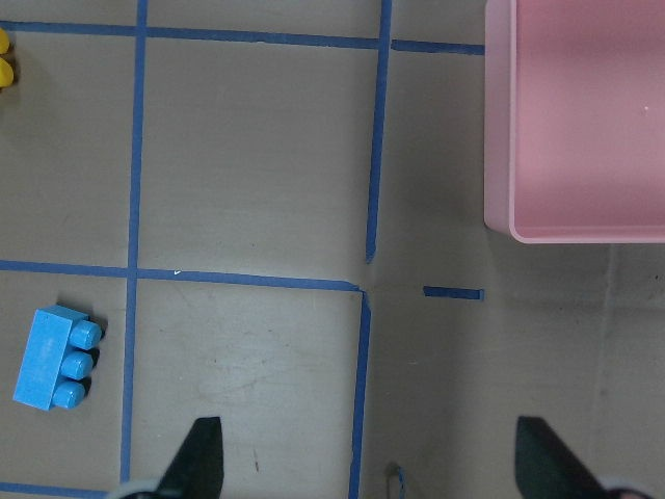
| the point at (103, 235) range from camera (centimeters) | 49 |
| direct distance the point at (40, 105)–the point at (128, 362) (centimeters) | 27 |
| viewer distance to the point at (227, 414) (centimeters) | 50 |
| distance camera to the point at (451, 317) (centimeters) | 48 |
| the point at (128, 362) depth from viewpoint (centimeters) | 50 |
